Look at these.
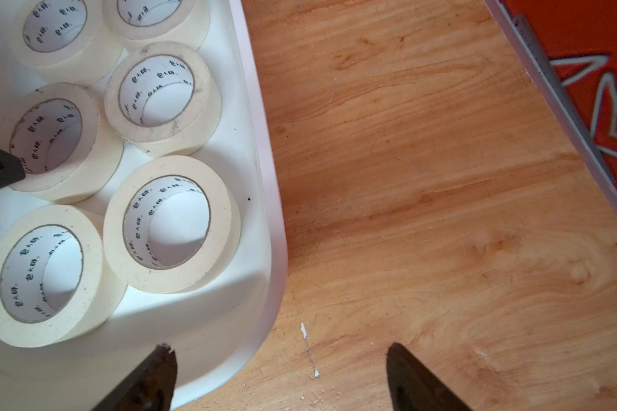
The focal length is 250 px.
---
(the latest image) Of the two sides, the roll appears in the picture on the left.
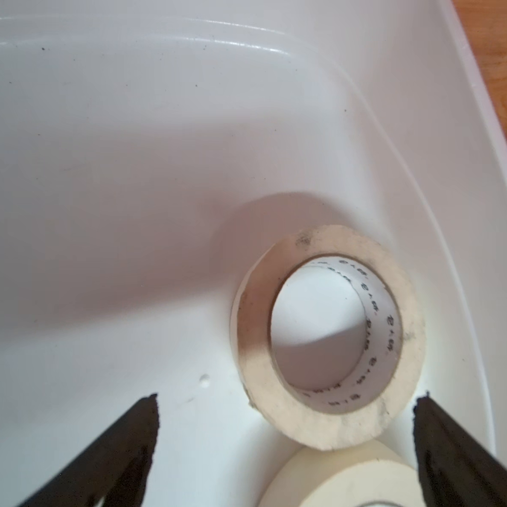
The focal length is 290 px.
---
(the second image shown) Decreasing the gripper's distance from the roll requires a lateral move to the right.
